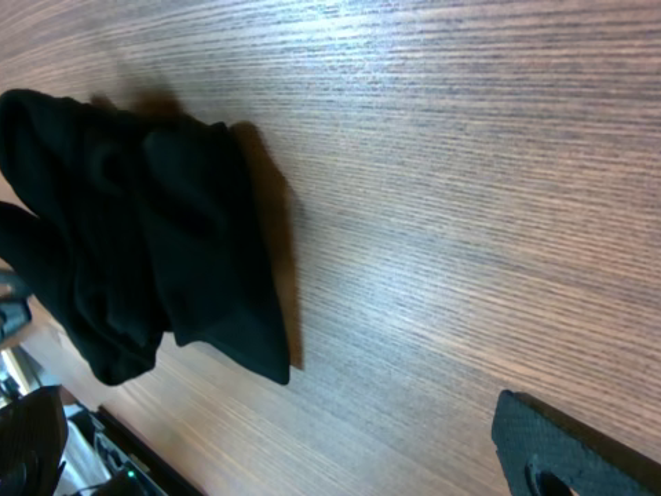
left/right distance from the fingertips to the dark fabric at column 138, row 256
Give it in cm. 8.3 left
